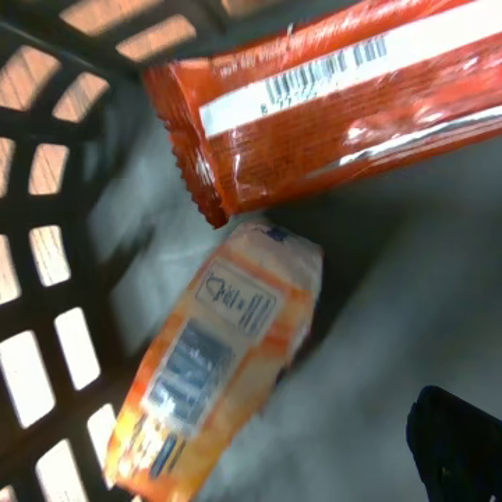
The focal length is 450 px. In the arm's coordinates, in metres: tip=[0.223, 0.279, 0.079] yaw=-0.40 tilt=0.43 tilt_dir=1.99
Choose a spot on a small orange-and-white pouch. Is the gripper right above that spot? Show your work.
Small orange-and-white pouch: pixel (221, 347)
Going straight down, the gripper lands at: (203, 385)
Error right in the picture ≈ 0.004 m
Error up in the picture ≈ 0.008 m
Picture right, in the arm's axes = (cos(yaw), sin(yaw)) = (cos(-0.40), sin(-0.40)) = (0.921, -0.389)
Picture up, in the arm's axes = (-sin(yaw), cos(yaw)) = (0.389, 0.921)
Move = error right * picture right + error up * picture up = 0.004 * (0.921, -0.389) + 0.008 * (0.389, 0.921) = (0.007, 0.006) m
Target = tip + move = (0.223, 0.279) + (0.007, 0.006) = (0.230, 0.285) m
Length of the move = sqrt(0.007^2 + 0.006^2) = 0.009 m
Lined up (within 0.02 m)? 0.009 < 0.02, so yes
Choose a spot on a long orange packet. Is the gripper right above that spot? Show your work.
Long orange packet: pixel (382, 77)
Going straight down, the gripper lands at: (203, 385)
Error right in the picture ≈ 0.036 m
Error up in the picture ≈ 0.074 m
Picture right, in the arm's axes = (cos(yaw), sin(yaw)) = (cos(-0.40), sin(-0.40)) = (0.921, -0.389)
Picture up, in the arm's axes = (-sin(yaw), cos(yaw)) = (0.389, 0.921)
Move = error right * picture right + error up * picture up = 0.036 * (0.921, -0.389) + 0.074 * (0.389, 0.921) = (0.062, 0.054) m
Target = tip + move = (0.223, 0.279) + (0.062, 0.054) = (0.285, 0.333) m
Length of the move = sqrt(0.062^2 + 0.054^2) = 0.082 m
Lined up (within 0.02 m)? 0.082 >= 0.02, so no
